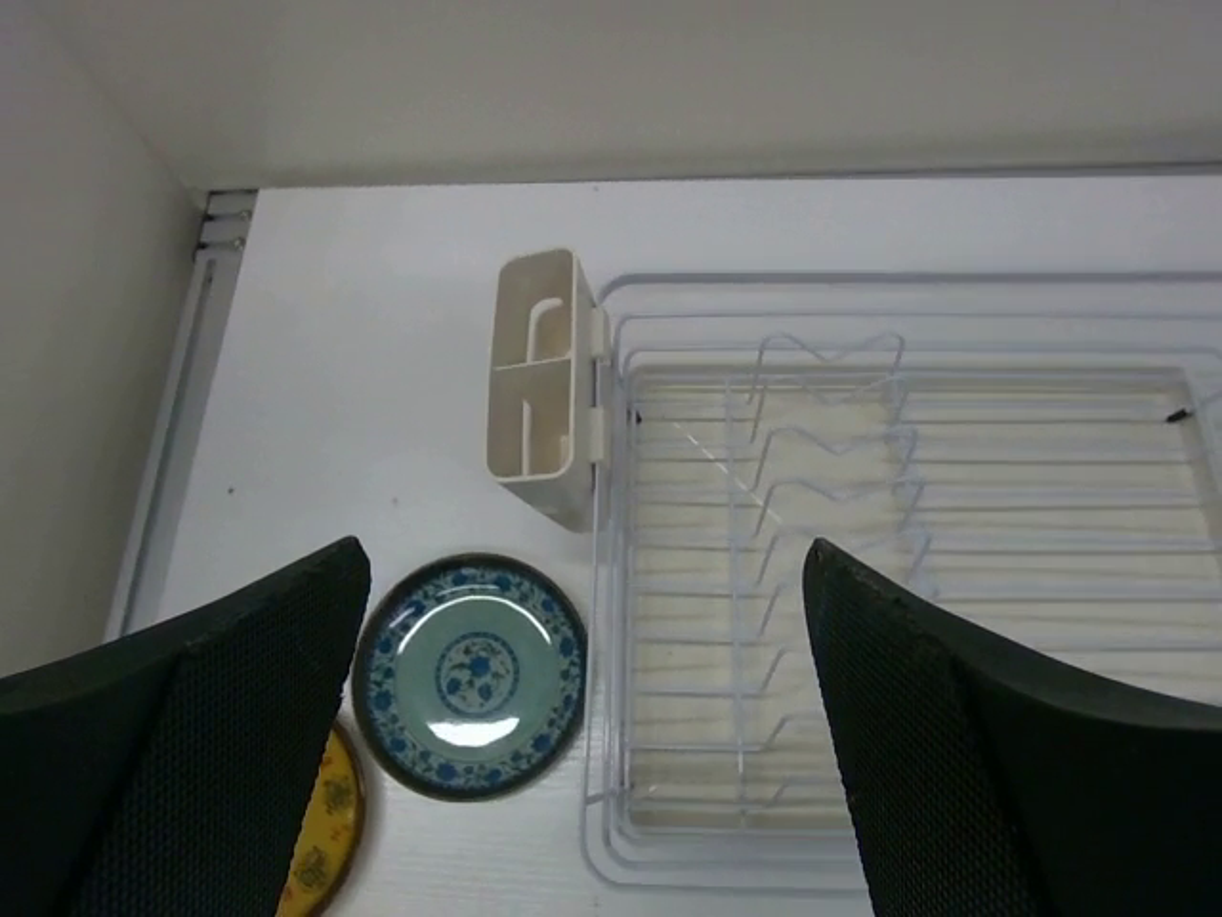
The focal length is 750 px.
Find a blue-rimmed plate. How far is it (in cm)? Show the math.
Location: (468, 669)
Opposite edges: (469, 554), (469, 799)
Size in the image = 799 - 554 = 245 px
Actual size ≈ 14.9 cm
Distance from the camera = focal length · actual size / size in the image = 750 · 14.9 / 245 = 45.6 cm
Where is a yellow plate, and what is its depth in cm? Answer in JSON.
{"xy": [333, 822], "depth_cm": 44.5}
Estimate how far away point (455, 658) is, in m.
0.479
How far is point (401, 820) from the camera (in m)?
0.447
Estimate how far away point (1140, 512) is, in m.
0.482
